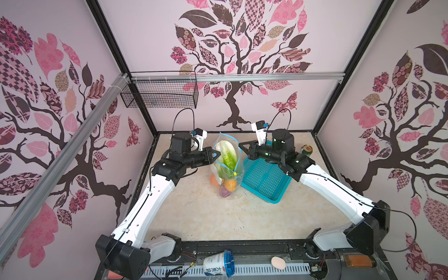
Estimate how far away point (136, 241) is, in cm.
40.2
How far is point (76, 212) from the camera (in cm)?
63.4
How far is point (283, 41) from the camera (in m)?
0.824
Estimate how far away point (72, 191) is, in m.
0.618
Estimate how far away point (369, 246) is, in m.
0.420
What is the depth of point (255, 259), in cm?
74.7
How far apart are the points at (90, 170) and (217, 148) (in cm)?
54.5
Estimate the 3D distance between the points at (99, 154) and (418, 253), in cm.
131.7
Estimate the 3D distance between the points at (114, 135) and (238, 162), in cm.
64.0
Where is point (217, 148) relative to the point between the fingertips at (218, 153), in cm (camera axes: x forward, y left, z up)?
4.2, 0.8, 1.9
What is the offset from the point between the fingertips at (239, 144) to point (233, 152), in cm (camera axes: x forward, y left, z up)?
4.5, 2.6, -3.3
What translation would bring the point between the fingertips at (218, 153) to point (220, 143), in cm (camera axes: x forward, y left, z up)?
5.2, -0.2, 4.3
